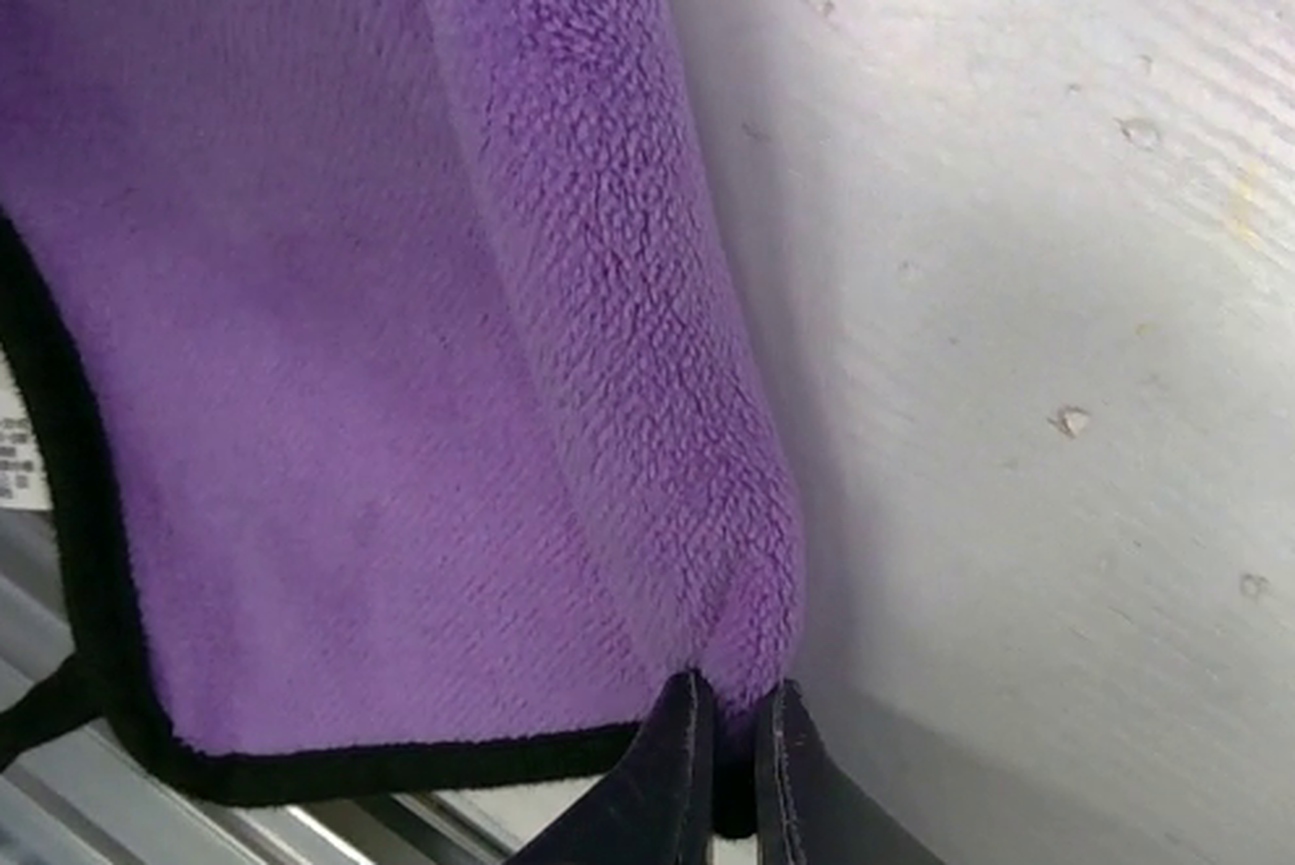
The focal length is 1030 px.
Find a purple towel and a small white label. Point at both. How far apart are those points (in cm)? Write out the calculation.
Purple towel: at (327, 226), depth ≈ 15.0 cm
Small white label: at (14, 458), depth ≈ 20.3 cm
Gap in the image plane ≈ 8.9 cm
Depth gap = 20.3 − 15.0 = 5.3 cm
Total distance = √(gap in the image plane² + depth gap²) = √(8.9² + 5.3²) = 10.4 cm
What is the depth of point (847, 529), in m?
0.150
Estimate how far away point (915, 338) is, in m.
0.140
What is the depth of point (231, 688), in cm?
17.3
